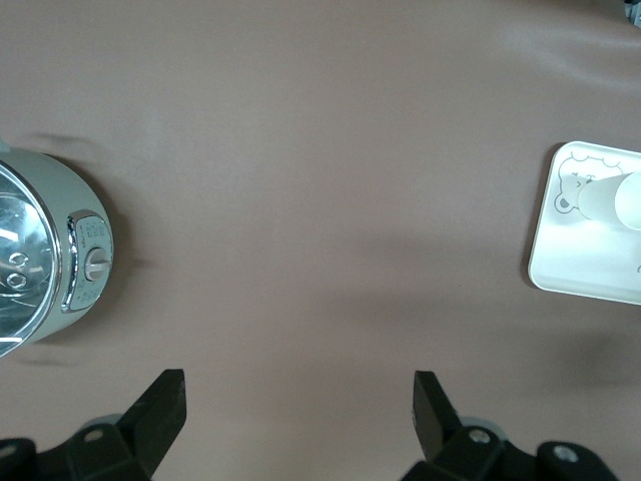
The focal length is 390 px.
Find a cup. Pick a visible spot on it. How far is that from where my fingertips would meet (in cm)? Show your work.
Where the fingertips would meet: at (299, 391), depth: about 16.4 cm
Cup: at (608, 200), depth: about 50.4 cm
Ahead = object depth - fingertip depth = 50.4 - 16.4 = 34.0 cm
Right of the fingertips: about 38.4 cm
Down from the fingertips: about -12.0 cm
Straight-line distance = sqrt(ahead^2 + right^2 + down^2) = sqrt(34.0^2 + 38.4^2 + (-12.0)^2) = 52.7 cm
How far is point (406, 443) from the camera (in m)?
0.598
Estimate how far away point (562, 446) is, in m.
0.099
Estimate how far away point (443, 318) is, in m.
0.581
